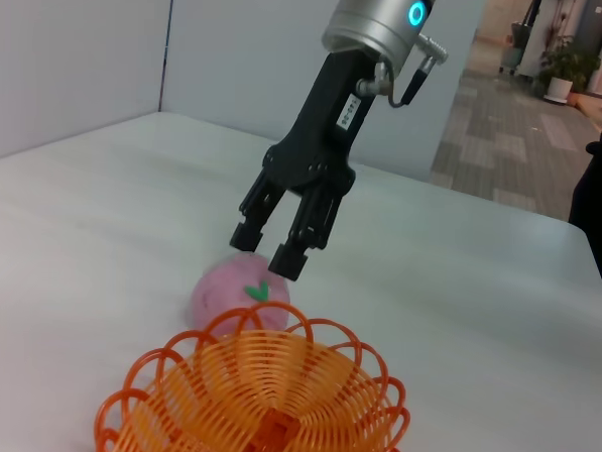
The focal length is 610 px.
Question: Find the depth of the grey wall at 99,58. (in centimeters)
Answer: About 66.3 cm

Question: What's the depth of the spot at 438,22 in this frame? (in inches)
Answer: About 28.3 in

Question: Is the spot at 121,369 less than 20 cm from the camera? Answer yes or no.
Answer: No

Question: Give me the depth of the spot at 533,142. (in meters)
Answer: About 3.308 m

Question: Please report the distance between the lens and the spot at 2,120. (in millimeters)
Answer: About 554 mm

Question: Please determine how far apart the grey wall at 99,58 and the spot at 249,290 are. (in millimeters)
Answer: About 413 mm

